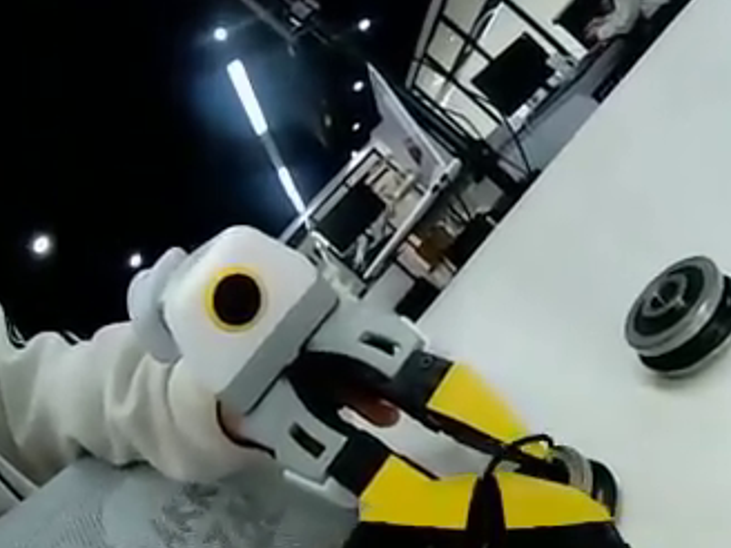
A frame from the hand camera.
Operator: I'd like the distance from the camera to point x=210, y=36. (Unit: m) Number only.
Robot: 2.90
Operator: Point x=174, y=348 and point x=406, y=121: which is further from the camera?
Robot: point x=406, y=121
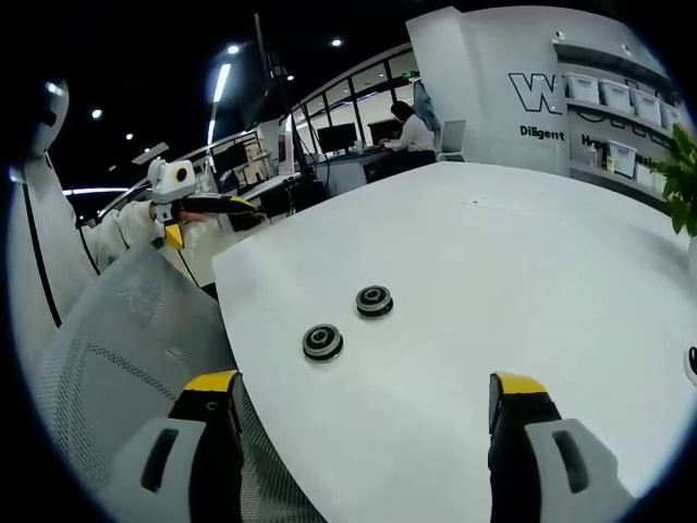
Operator: I'd like the distance from the camera to point x=491, y=210. (Unit: m) Number only.
Robot: 0.45
Operator: Point x=337, y=296 and point x=437, y=168: which is further from the camera?
Robot: point x=437, y=168
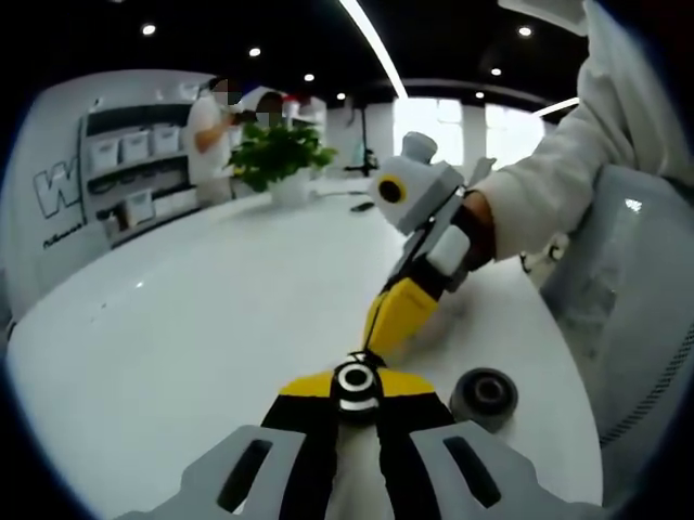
Operator: I'd like the distance from the camera to point x=334, y=249. (Unit: m) Number only.
Robot: 0.36
Operator: Point x=243, y=93 and point x=292, y=183: which is further from the camera?
Robot: point x=243, y=93
